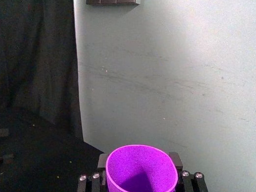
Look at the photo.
The camera sees the cup seen at <140, 173> at a depth of 15.5 centimeters.
The spot at <137, 170> and the cup seen at <140, 173> are 0.3 centimeters apart.
The spot at <120, 33> appears at a camera distance of 82.8 centimeters.
Between the spot at <231, 178> and the spot at <137, 170>, the more distant from the lens is the spot at <231, 178>.
Depth comparison of the spot at <121, 85> and the spot at <147, 44>: the farther is the spot at <121, 85>.
